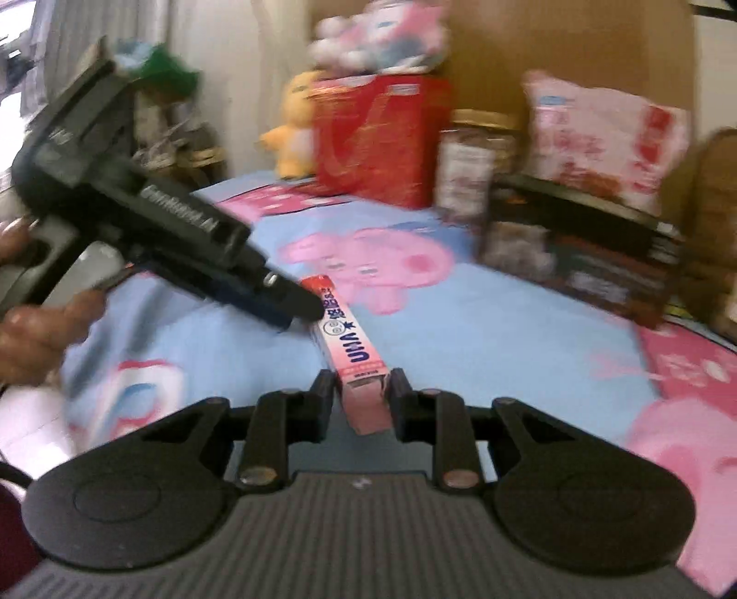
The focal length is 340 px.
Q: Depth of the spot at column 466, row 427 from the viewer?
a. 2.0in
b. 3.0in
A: b. 3.0in
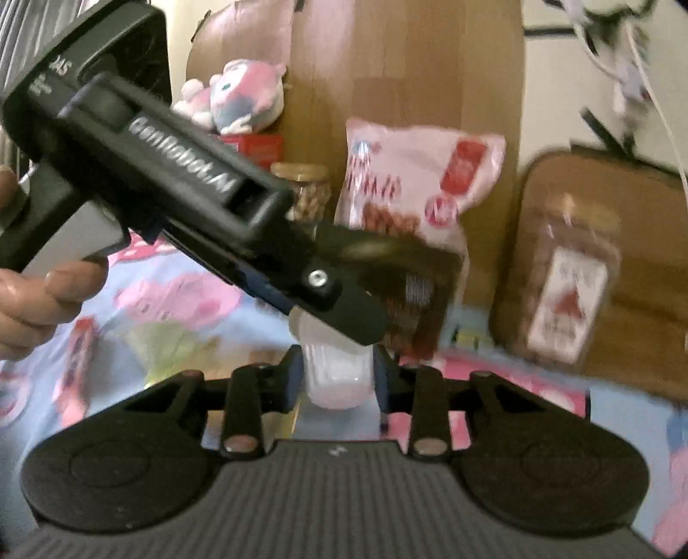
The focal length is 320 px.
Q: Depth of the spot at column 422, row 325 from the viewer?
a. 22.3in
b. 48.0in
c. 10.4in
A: c. 10.4in
